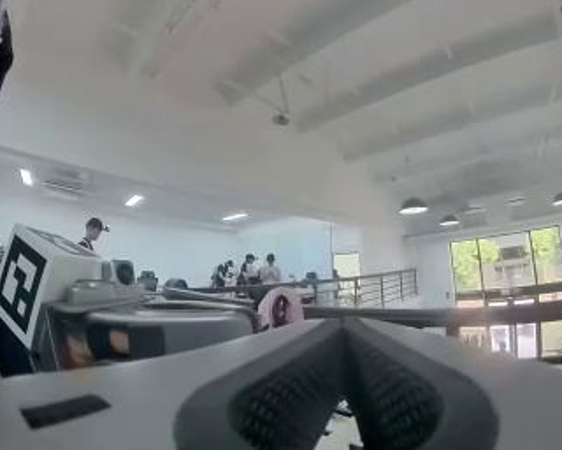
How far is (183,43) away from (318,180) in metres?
3.219

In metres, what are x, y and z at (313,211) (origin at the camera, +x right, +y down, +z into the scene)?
(0.580, -0.234, 4.781)

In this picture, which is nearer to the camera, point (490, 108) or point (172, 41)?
point (172, 41)

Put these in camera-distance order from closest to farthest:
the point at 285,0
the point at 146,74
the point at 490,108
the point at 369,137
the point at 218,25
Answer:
the point at 285,0
the point at 218,25
the point at 146,74
the point at 490,108
the point at 369,137

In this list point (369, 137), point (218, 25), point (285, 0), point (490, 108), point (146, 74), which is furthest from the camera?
point (369, 137)

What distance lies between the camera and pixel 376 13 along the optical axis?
75.54 inches

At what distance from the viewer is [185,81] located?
3.228 metres

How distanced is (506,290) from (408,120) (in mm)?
5694

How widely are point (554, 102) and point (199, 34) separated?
5417 mm

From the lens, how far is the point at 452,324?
3.081 feet

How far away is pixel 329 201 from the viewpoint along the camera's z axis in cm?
500.0

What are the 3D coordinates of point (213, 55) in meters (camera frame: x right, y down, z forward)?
(-0.910, -2.024, 2.897)

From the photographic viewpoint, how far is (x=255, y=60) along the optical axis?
116.85 inches

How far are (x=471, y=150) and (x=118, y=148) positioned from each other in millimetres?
6209

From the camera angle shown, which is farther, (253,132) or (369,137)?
(369,137)

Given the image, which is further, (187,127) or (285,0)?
(187,127)

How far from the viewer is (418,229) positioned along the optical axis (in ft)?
22.757

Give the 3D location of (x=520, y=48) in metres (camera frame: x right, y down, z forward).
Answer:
(2.798, -2.100, 1.914)

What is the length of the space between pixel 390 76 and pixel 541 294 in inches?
281.93

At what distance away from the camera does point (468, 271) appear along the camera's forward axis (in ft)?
20.634

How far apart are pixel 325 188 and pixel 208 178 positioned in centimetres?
234.6

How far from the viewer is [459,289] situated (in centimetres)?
634.6

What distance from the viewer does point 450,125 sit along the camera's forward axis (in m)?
3.829
